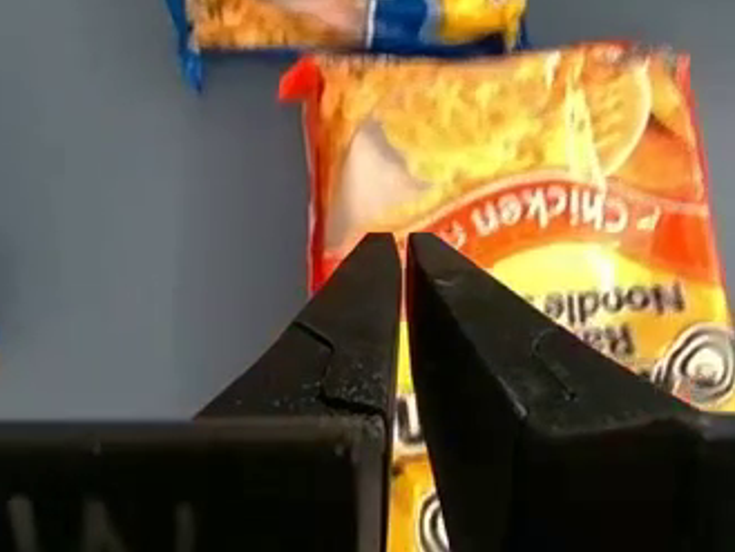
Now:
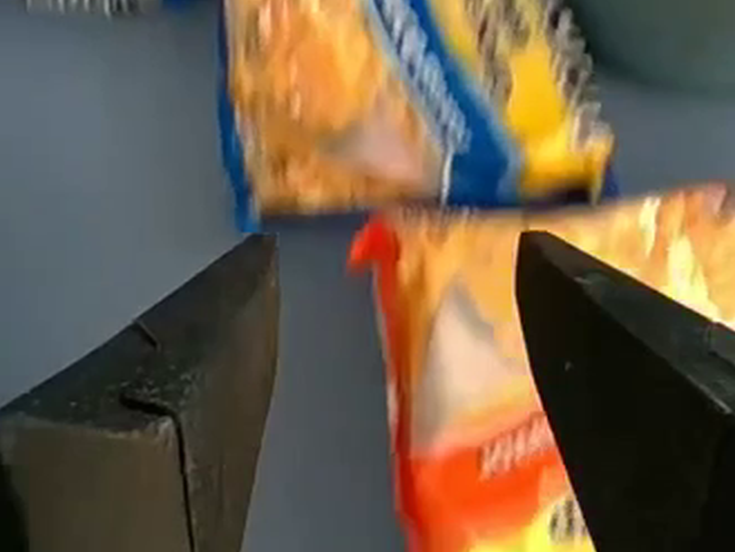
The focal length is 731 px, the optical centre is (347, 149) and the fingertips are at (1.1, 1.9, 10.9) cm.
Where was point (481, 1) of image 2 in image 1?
out of view
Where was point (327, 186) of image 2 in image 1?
[261, 27]
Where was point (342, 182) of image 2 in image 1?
[275, 23]
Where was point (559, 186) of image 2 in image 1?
[474, 37]
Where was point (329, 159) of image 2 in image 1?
[262, 3]
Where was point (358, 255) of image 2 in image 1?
[287, 92]
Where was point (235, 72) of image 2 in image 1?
out of view
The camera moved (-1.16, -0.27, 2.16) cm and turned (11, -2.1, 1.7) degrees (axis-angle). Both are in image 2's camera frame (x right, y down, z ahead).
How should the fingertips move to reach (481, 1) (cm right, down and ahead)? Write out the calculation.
Same point in image 1: out of view, so can't triangulate
Depth ≈ 20.3 cm
Right of the camera = (x - centre x) * depth / focal length = (481 - 347) * 20.3 / 731 = 3.7 cm
Down from the camera = (y - centre y) * depth / focal length = (1 - 149) * 20.3 / 731 = -4.1 cm
From the fingertips = (right, down, depth) - fingertips = (3.7, -4.1, 20.3) - (1.1, 1.9, 10.9) = (2.6, -6.0, 9.4) cm
Between the fingers? no
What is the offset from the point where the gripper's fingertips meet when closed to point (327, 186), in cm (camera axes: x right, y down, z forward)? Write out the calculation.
Same point in image 1: (261, 27)
Lens distortion: small
With the camera's turn undone = (261, 27) rotated by (-11, 2.1, -1.7) degrees = (288, 171)
Parallax in x = 288 - 327 = -39 px
Pixels from centre = 288 - 347 = -59 px
Depth = (focal length * move right - pixels from centre * move ahead) / parallax = (731 * (-1.16) - (-59) * 2.16) / (-39) = (-847.96 - (-127.44)) / (-39) = -720.52 / (-39) = 18.5 cm
Right of the camera = (x - centre x) * depth / focal length = (327 - 347) * 18.5 / 731 = -0.5 cm
Down from the camera = (y - centre y) * depth / focal length = (186 - 149) * 18.5 / 731 = 0.9 cm
From the fingertips = (right, down, depth) - fingertips = (-0.5, 0.9, 18.5) - (1.1, 1.9, 10.9) = (-1.6, -1.0, 7.6) cm
Between the fingers? no
